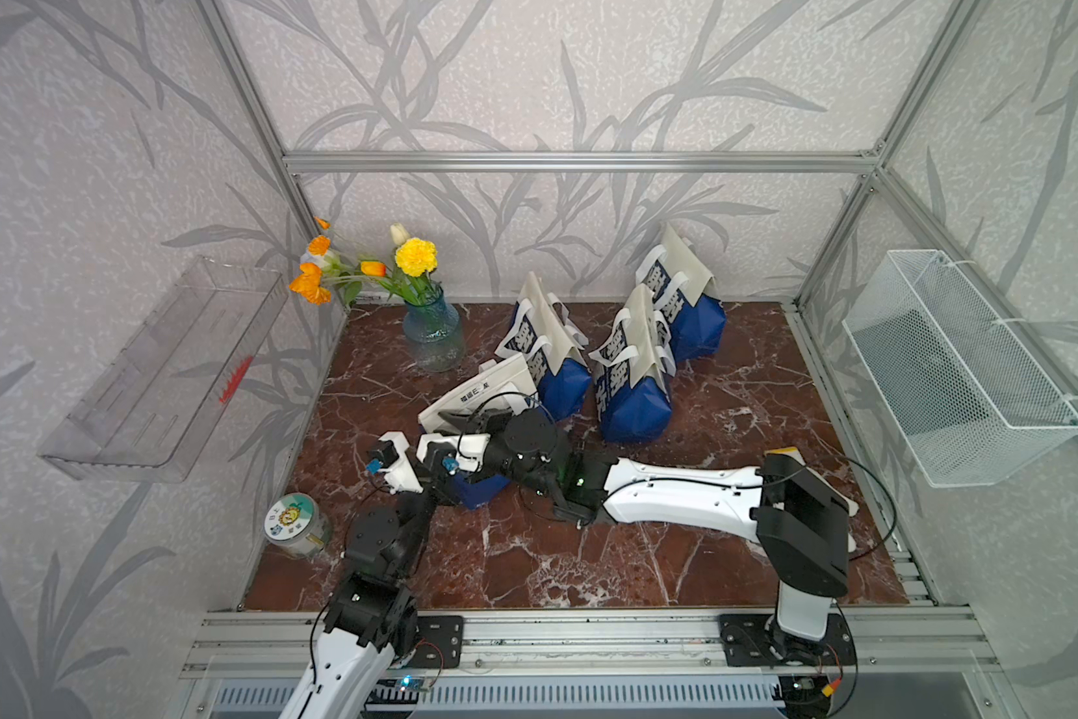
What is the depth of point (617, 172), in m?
1.010
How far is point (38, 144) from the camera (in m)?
0.531
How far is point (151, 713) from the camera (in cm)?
69.6
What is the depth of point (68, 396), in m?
0.565
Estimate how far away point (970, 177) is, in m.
0.783
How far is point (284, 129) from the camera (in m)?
0.920
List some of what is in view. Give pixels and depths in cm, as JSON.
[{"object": "blue glass vase", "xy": [433, 337], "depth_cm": 101.0}, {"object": "artificial flower bouquet", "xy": [322, 268], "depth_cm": 92.9}, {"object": "white wire mesh basket", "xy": [981, 426], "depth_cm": 61.6}]
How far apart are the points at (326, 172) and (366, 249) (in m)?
0.203
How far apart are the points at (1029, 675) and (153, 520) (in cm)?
128.8
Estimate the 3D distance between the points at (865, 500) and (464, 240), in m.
0.996
